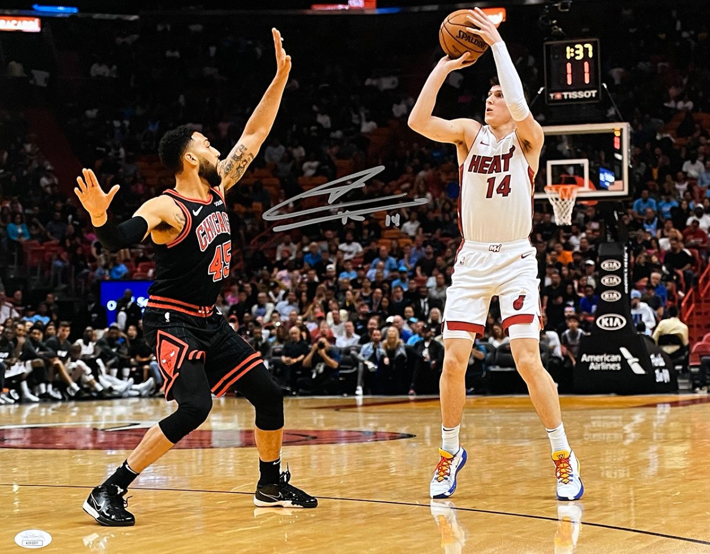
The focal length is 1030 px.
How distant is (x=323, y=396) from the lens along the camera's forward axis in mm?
16594

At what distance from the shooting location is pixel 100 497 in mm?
4906

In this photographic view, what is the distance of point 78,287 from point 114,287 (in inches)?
32.8

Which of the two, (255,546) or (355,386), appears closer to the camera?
(255,546)

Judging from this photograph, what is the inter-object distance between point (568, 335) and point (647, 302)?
5.07 ft

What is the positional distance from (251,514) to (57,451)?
12.2 ft

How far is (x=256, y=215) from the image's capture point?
22906mm

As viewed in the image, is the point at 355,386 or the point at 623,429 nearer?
the point at 623,429

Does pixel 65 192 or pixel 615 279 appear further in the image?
pixel 65 192

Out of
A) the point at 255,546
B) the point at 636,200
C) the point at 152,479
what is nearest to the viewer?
the point at 255,546

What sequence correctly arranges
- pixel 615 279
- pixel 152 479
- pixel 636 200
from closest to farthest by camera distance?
1. pixel 152 479
2. pixel 615 279
3. pixel 636 200

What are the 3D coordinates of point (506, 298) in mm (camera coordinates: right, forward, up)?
(861, 5844, -119)

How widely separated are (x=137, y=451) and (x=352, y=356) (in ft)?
38.7

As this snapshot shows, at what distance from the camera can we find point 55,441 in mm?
9297

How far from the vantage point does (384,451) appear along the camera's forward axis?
7.90 meters

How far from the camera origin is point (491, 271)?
5871mm

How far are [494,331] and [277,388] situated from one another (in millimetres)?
11182

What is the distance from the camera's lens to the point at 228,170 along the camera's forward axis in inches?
228

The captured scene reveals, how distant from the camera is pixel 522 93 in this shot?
5723 mm

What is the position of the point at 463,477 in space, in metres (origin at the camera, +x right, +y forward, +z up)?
(0.67, 6.37, -1.24)

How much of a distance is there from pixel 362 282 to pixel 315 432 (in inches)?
375

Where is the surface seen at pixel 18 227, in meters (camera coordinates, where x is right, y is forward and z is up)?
(-7.05, 21.59, 1.04)

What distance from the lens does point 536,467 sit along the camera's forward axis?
6.73 meters
